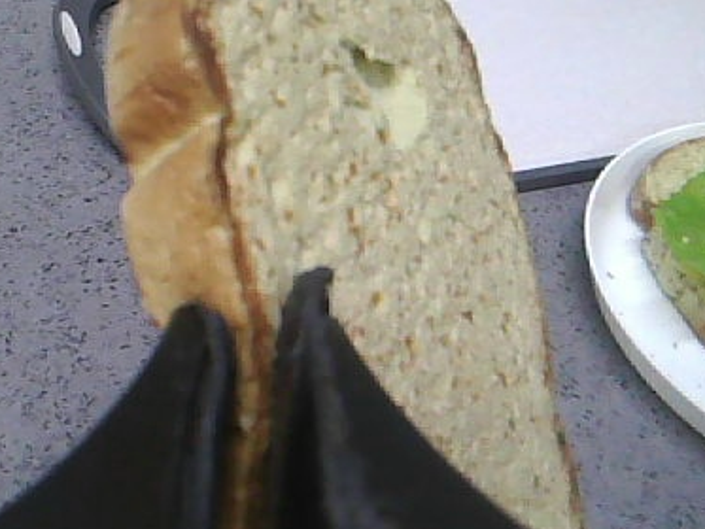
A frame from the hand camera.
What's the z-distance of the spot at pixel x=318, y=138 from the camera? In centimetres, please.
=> about 13.3 centimetres
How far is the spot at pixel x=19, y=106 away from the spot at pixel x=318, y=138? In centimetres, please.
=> about 30.2 centimetres
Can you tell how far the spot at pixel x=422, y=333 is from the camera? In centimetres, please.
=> about 14.9 centimetres
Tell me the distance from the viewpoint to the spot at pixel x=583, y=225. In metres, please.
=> about 0.383 metres
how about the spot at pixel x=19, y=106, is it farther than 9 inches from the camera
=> yes
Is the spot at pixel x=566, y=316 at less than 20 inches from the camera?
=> yes
